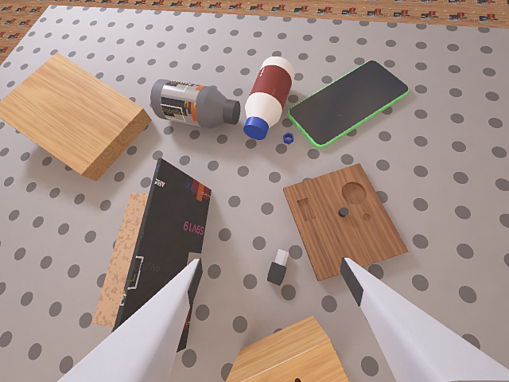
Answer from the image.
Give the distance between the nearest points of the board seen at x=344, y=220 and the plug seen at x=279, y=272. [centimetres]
2

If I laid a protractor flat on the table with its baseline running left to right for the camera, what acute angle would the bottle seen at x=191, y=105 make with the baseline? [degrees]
17

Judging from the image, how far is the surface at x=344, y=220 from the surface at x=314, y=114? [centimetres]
15

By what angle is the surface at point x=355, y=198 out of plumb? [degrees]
90

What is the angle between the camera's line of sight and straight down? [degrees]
21

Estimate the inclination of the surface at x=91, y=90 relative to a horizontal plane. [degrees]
11

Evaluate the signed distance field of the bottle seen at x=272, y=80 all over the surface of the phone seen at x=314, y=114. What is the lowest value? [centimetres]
1

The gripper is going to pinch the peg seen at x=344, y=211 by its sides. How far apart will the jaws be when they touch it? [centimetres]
1

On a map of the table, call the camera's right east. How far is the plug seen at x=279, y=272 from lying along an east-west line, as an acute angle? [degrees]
69

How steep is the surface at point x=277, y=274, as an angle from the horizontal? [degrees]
0

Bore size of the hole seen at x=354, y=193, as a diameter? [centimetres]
3

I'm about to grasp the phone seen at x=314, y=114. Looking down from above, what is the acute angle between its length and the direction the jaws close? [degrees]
32

